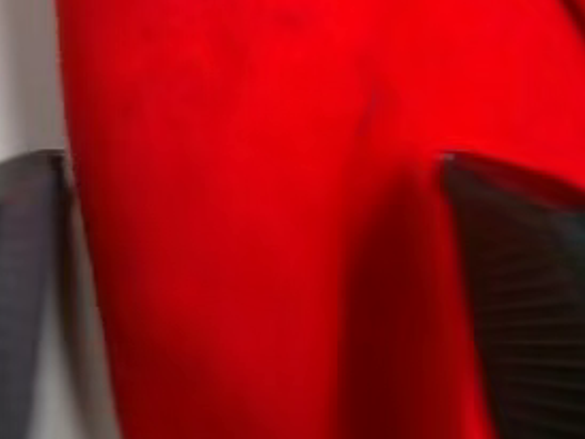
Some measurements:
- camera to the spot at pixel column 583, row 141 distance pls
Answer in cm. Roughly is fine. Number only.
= 13
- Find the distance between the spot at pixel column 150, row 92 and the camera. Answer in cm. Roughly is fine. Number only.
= 9
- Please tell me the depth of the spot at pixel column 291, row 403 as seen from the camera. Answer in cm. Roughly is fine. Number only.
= 9
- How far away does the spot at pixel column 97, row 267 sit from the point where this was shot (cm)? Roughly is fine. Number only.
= 9
